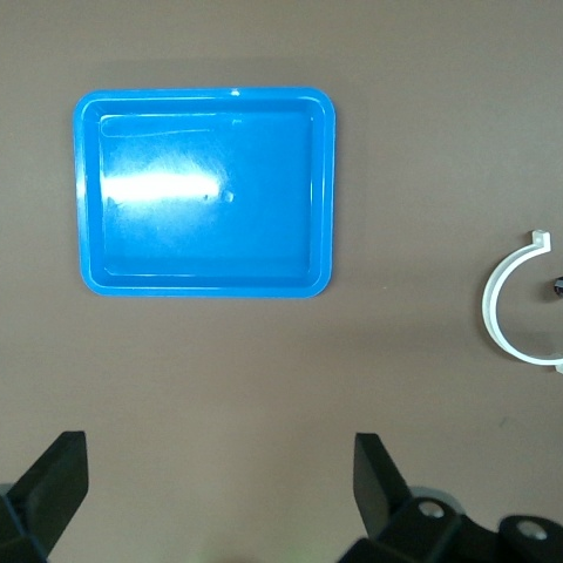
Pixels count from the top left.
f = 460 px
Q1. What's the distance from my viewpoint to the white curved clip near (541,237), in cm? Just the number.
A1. 58.2

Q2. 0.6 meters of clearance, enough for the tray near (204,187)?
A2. yes

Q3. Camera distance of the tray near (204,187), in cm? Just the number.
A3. 61.2

